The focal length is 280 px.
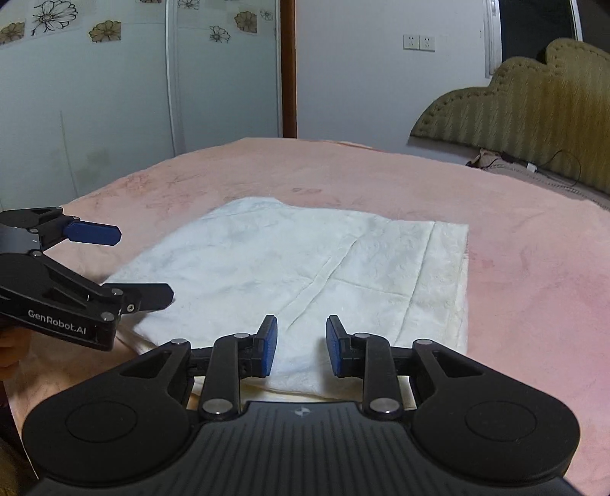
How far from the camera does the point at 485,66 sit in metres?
1.01

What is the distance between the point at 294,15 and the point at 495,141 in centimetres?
143.3

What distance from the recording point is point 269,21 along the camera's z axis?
128.5cm

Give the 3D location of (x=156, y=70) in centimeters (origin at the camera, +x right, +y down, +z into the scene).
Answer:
(-60.9, -76.1, 86.5)

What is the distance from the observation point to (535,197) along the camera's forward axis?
0.50m

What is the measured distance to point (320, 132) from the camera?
1707mm

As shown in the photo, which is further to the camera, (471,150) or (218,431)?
(471,150)

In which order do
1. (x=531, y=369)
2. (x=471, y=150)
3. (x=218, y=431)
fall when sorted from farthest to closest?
1. (x=471, y=150)
2. (x=531, y=369)
3. (x=218, y=431)

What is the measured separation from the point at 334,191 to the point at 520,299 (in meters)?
0.35

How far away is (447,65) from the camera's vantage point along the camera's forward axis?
3.666ft

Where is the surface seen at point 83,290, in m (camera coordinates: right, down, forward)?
(-0.129, 0.020, 0.128)

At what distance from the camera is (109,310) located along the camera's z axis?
0.13 m

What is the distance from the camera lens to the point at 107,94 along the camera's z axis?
0.73 m

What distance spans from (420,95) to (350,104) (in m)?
0.43

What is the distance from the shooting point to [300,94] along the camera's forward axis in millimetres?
1635

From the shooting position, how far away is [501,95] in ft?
3.29

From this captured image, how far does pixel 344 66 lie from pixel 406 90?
0.41 m

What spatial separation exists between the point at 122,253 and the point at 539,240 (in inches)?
23.84

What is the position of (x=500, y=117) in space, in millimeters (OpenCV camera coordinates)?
(988, -699, 1059)

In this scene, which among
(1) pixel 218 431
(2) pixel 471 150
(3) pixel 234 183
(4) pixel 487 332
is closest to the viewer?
(1) pixel 218 431

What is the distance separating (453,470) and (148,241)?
0.38 meters

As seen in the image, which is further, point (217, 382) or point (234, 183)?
point (234, 183)

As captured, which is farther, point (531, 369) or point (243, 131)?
point (243, 131)
